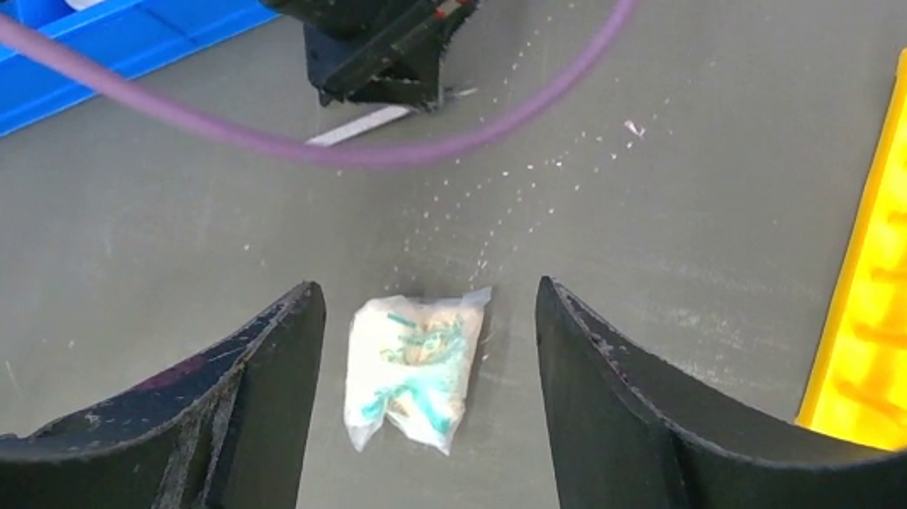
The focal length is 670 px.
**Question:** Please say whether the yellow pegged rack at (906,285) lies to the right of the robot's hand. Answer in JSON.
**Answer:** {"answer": true}

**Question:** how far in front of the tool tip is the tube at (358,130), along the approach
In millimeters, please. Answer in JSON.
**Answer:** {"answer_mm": 235}

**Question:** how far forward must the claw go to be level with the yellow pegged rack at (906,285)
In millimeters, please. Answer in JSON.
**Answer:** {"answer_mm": 108}

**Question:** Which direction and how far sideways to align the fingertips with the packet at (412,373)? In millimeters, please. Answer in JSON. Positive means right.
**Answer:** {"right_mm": -14}

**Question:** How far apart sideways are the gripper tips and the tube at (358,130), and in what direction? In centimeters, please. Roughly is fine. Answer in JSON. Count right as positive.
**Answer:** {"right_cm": -5}

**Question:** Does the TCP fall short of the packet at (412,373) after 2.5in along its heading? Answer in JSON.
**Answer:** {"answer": true}

